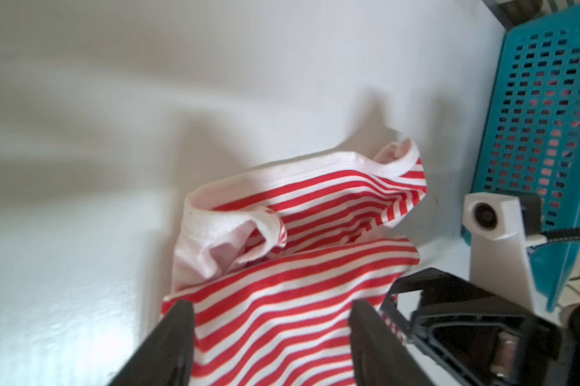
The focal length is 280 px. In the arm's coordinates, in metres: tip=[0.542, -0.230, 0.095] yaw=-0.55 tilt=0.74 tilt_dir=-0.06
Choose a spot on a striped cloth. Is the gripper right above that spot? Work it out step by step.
Striped cloth: pixel (258, 306)
Going straight down, the gripper lands at: (210, 266)
Offset right in the image ≈ 0.022 m
Offset up in the image ≈ -0.024 m
Image right, in the arm's axes = (cos(yaw), sin(yaw)) = (cos(-0.55), sin(-0.55)) = (0.853, -0.523)
Image up, in the arm's axes = (-sin(yaw), cos(yaw)) = (0.523, 0.853)
Move = offset right × image right + offset up × image up = 0.022 × (0.853, -0.523) + (-0.024) × (0.523, 0.853) = (0.006, -0.032) m
Goal = tip + move = (0.542, -0.230) + (0.006, -0.032) = (0.548, -0.262) m
Length of the move = √(0.006² + (-0.032)²) = 0.033 m
Lined up (within 0.02 m)? 0.033 ≥ 0.02, so no
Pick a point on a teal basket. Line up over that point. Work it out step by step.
Teal basket: pixel (567, 55)
Going straight down, the gripper lands at: (210, 266)
Offset right in the image ≈ 0.399 m
Offset up in the image ≈ 0.125 m
Image right, in the arm's axes = (cos(yaw), sin(yaw)) = (cos(-0.55), sin(-0.55)) = (0.853, -0.523)
Image up, in the arm's axes = (-sin(yaw), cos(yaw)) = (0.523, 0.853)
Move = offset right × image right + offset up × image up = 0.399 × (0.853, -0.523) + 0.125 × (0.523, 0.853) = (0.406, -0.102) m
Goal = tip + move = (0.542, -0.230) + (0.406, -0.102) = (0.948, -0.332) m
Length of the move = √(0.406² + (-0.102)²) = 0.419 m
Lined up before moving (within 0.02 m)? 0.419 ≥ 0.02, so no
